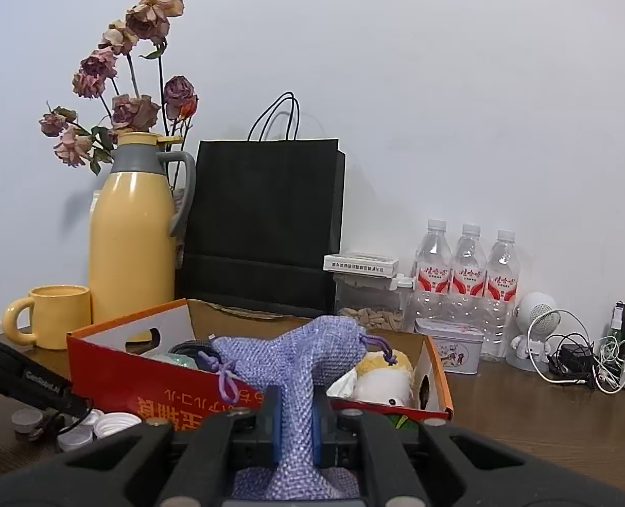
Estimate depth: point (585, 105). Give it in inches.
22.7 in.
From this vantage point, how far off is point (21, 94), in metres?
Somewhere near 0.864 m.
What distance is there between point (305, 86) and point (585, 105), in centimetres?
About 56.3 cm apart.
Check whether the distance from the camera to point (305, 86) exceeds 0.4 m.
yes
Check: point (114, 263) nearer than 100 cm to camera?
yes
